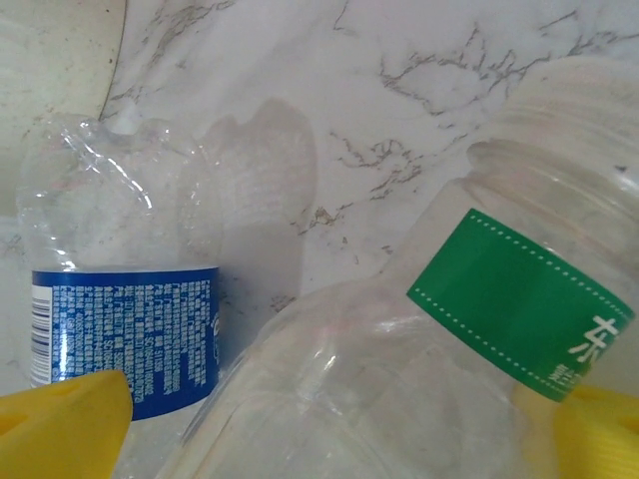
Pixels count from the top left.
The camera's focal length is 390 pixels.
fingertips to the left of the green-labelled bottle located at (399,379)?
a. No
b. Yes
b.
Which way along the left-right axis of the frame is the hand from the crumpled blue-labelled bottle located at (120,309)?
a. right
b. left
a.
